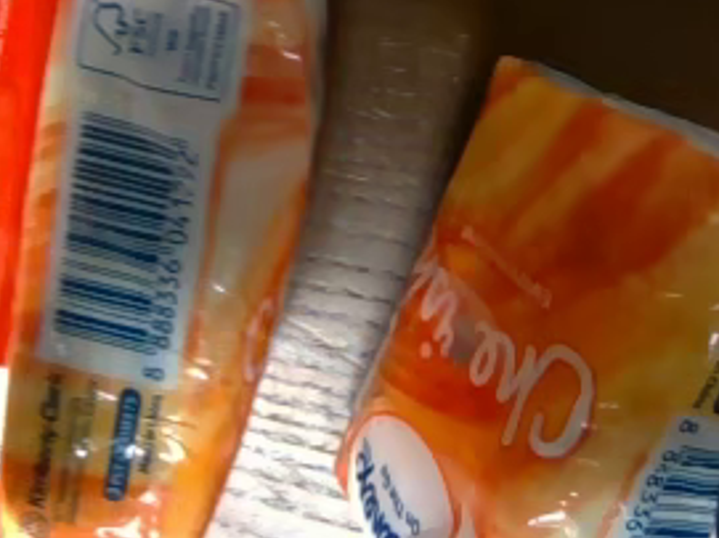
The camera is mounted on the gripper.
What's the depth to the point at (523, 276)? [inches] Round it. Its depth is about 4 inches.
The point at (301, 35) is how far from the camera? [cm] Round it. Roughly 9 centimeters.
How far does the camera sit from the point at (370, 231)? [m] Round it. Looks like 0.14 meters.
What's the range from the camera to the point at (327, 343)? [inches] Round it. The point at (327, 343) sits about 6 inches away.
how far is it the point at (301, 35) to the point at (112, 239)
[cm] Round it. Close to 3 centimeters.
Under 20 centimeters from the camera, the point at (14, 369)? yes
